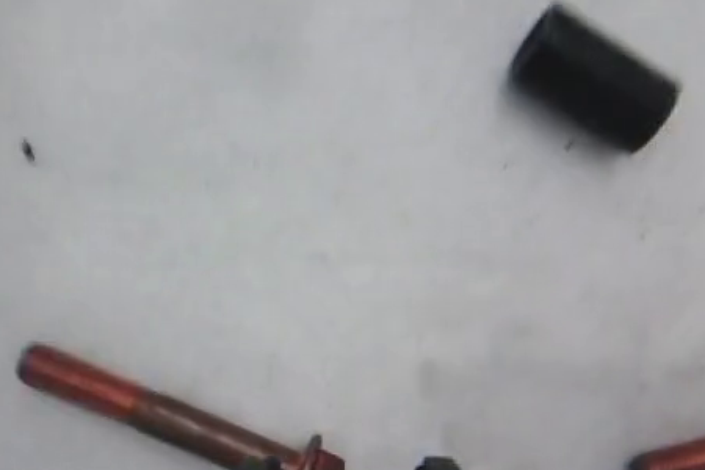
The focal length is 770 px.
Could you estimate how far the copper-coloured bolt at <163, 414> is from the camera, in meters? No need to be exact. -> It's 0.17 meters away.
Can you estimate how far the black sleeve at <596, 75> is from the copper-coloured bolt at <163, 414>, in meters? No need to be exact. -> About 0.12 meters, straight-line.
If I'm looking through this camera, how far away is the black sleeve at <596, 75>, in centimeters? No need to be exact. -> The black sleeve at <596, 75> sits about 16 centimeters away.
